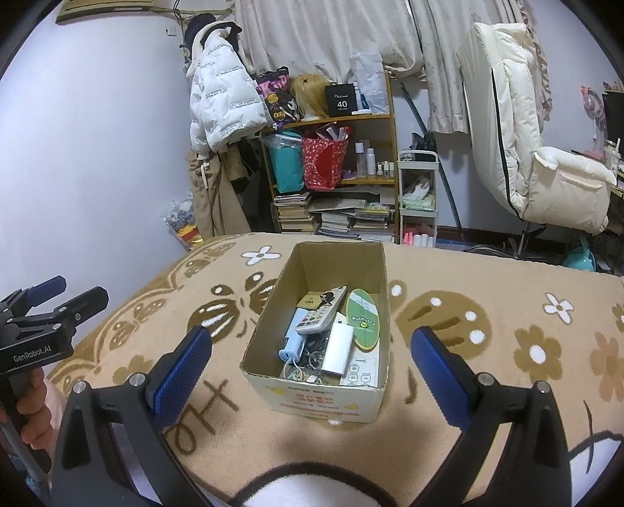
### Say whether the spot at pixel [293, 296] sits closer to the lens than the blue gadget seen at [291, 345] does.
nope

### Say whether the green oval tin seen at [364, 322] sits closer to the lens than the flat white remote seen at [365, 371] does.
nope

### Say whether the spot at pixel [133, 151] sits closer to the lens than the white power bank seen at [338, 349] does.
nope

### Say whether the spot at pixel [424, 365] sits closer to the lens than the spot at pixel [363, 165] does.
yep

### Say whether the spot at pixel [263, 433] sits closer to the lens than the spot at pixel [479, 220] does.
yep

